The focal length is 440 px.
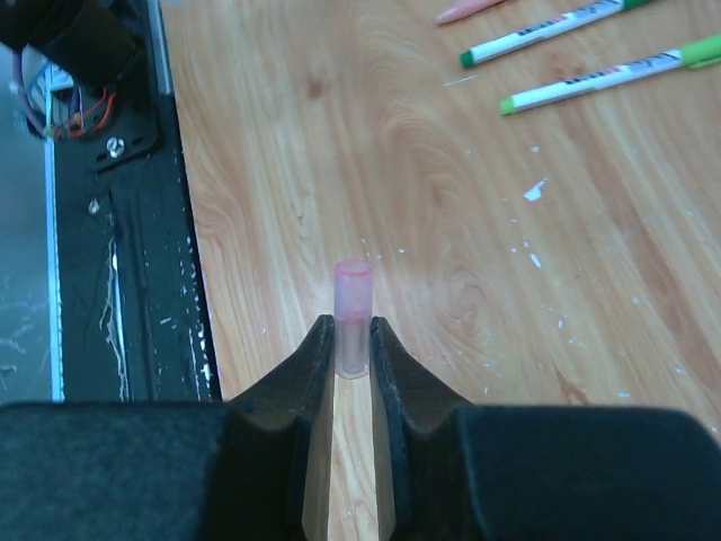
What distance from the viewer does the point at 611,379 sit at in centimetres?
22.5

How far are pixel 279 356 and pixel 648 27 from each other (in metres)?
0.306

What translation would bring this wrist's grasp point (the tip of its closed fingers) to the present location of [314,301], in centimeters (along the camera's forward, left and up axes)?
(13.2, 2.1, -0.2)

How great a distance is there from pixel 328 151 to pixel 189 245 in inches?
4.78

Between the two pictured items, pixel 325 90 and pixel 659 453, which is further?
pixel 325 90

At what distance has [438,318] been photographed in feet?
0.844

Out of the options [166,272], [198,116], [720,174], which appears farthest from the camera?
[198,116]

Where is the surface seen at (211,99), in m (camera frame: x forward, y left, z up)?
(0.349, 0.117, 0.134)

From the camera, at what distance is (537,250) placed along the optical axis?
25.2 cm

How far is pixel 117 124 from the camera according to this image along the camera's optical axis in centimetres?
35.9

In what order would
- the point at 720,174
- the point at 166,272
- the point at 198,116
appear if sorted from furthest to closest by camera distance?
the point at 198,116, the point at 166,272, the point at 720,174

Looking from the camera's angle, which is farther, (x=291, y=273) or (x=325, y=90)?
(x=325, y=90)

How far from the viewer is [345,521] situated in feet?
0.799

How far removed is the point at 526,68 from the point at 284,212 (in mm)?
185

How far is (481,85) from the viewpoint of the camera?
0.942 ft

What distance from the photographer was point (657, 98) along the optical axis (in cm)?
25.4

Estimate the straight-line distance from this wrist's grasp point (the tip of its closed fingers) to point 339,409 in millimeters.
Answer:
128

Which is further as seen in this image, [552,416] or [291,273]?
[291,273]

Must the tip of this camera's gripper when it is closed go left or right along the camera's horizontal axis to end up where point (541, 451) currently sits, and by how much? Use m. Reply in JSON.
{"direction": "right", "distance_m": 0.020}

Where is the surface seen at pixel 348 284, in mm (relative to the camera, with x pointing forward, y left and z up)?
(136, 3, -5)

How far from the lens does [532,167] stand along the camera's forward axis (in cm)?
26.4

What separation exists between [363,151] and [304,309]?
0.373 feet

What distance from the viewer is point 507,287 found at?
0.251 m

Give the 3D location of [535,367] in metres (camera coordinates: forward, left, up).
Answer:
(0.237, -0.097, -0.054)

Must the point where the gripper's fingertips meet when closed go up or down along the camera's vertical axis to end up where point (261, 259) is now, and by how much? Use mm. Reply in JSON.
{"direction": "up", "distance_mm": 25}

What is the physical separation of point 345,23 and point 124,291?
261 mm

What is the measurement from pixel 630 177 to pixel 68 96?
0.458m
